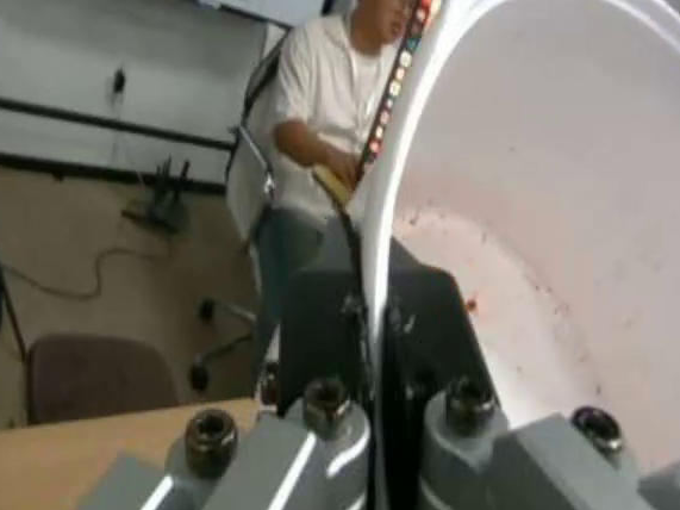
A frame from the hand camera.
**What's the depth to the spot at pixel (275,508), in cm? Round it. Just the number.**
7

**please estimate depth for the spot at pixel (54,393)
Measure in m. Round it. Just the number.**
1.09

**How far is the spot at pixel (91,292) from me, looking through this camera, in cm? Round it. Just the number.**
226

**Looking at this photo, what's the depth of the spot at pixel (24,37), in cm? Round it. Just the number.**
240

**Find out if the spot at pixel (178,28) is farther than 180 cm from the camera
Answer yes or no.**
Yes.

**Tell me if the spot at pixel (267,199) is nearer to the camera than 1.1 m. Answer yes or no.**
No.

